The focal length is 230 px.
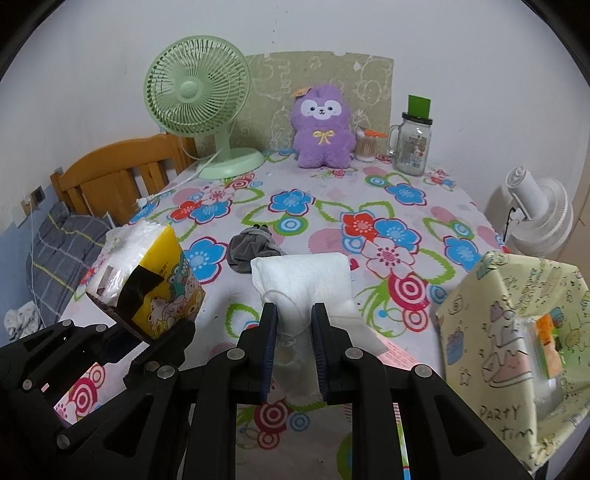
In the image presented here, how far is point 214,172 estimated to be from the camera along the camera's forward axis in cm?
46.9

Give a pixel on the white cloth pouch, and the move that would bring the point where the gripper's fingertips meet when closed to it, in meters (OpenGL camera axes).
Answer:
[301, 280], offset (0.003, 0.020, -0.004)

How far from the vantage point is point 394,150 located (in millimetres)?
498

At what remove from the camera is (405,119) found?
386 millimetres

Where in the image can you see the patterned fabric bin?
[516,332]

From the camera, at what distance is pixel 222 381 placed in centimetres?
6.2

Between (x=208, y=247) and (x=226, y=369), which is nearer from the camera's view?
(x=226, y=369)

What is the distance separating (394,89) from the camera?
0.434 metres

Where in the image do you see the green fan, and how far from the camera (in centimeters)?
(197, 92), 30.4 centimeters

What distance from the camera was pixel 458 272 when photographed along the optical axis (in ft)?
0.783

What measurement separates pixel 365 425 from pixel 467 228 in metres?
0.394

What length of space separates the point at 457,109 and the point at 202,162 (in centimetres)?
72.3

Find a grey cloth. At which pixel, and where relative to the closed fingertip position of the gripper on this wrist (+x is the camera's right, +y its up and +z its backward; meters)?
(253,249), offset (-0.044, 0.040, -0.109)

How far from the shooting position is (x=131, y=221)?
1.219 feet

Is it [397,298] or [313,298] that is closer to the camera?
[313,298]

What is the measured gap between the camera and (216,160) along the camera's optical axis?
493 mm

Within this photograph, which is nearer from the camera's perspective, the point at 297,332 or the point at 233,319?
the point at 297,332

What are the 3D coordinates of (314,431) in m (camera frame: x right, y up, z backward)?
(0.016, -0.137, -0.134)

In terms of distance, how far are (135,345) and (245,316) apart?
0.403 ft

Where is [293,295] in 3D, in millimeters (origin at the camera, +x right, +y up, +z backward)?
(0, -24, -126)

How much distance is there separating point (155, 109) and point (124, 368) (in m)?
0.451
